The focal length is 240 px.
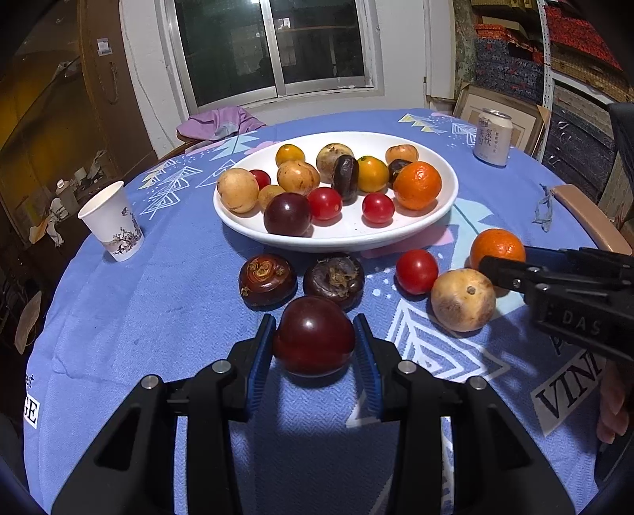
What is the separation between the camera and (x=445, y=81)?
1035 mm

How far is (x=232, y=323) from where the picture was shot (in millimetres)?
163

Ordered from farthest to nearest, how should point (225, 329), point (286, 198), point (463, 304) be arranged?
point (286, 198), point (225, 329), point (463, 304)

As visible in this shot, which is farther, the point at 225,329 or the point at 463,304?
the point at 225,329

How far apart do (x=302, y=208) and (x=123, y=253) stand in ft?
0.767

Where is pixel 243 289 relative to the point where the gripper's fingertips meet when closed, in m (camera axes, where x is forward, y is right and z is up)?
(0.032, -0.048, 0.015)

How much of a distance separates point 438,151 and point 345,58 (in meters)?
1.254

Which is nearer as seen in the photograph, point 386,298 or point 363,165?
point 386,298

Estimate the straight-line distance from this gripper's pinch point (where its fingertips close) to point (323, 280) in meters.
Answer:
0.034

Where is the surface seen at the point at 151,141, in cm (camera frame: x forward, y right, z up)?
(106.5, -93.9, 69.8)

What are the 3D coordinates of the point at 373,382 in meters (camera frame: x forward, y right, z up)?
(0.075, 0.020, -0.041)

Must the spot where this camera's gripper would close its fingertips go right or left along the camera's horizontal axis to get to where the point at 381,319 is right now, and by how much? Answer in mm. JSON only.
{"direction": "right", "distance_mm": 45}

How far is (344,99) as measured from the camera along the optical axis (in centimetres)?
114.6

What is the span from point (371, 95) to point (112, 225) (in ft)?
4.699

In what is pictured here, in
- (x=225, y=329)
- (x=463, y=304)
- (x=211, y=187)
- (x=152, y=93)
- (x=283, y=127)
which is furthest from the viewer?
(x=152, y=93)

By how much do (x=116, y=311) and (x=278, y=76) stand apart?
1.420 metres

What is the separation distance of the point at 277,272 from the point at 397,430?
12.5 cm

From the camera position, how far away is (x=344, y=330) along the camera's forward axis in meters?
0.106

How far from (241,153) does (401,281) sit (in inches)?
15.39

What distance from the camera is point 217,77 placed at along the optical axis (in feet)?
3.425

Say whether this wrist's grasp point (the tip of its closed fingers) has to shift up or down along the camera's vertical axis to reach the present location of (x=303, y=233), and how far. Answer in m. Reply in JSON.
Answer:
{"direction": "up", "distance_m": 0.056}

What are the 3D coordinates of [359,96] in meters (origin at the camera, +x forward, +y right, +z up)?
(1.144, 0.264, 0.938)

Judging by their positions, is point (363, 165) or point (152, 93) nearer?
point (363, 165)

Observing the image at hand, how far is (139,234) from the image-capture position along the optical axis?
0.252 metres

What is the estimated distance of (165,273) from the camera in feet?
0.688

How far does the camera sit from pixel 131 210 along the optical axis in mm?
235

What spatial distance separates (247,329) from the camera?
160mm
